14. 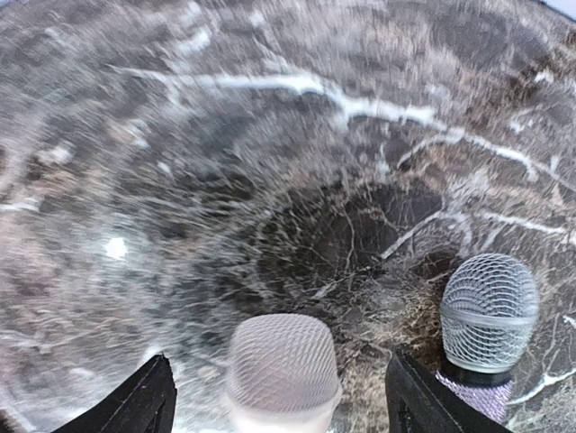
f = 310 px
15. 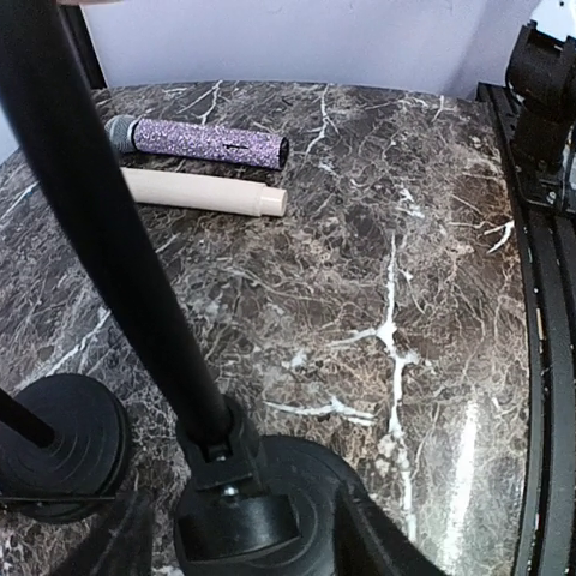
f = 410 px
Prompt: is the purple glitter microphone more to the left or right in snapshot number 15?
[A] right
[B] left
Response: B

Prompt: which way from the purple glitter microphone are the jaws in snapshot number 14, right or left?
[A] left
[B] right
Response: A

